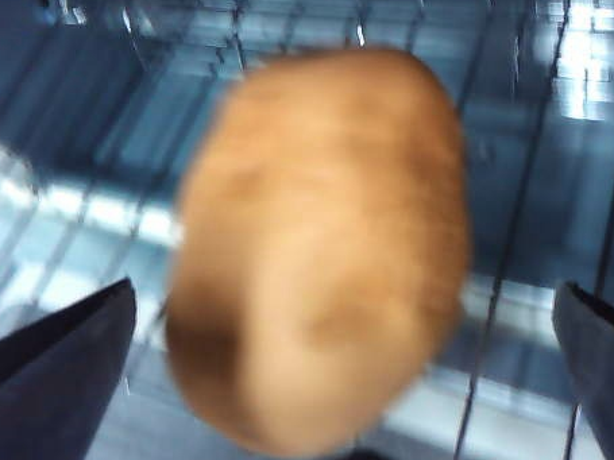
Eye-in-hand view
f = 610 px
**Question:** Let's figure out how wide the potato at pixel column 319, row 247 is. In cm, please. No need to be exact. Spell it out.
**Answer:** six centimetres

